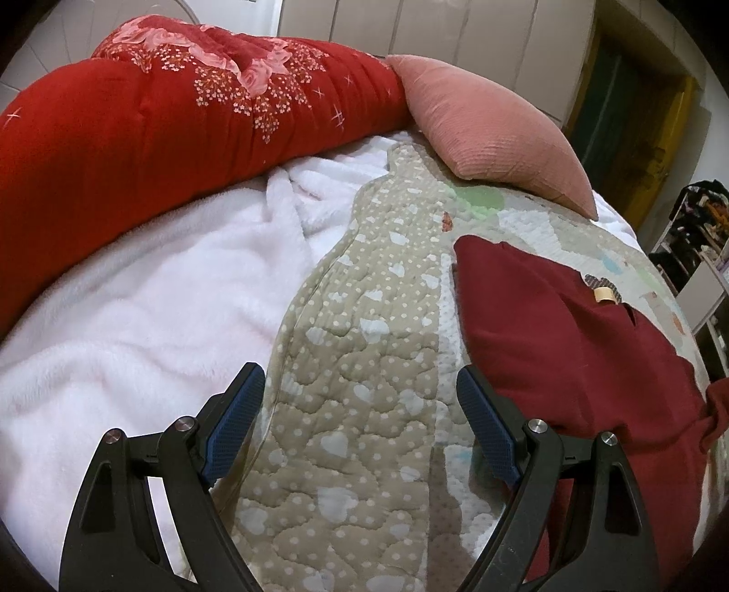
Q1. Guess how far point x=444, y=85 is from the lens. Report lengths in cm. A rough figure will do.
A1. Roughly 35 centimeters.

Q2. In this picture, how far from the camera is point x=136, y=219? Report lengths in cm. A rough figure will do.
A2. Roughly 16 centimeters.

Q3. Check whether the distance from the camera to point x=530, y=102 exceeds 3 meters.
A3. No.

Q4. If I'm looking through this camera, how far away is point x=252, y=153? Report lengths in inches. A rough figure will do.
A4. Roughly 9 inches.

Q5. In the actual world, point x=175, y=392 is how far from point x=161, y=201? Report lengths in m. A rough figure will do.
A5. Roughly 0.15 meters.

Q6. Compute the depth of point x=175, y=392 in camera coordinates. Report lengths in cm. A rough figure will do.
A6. Roughly 11 centimeters.

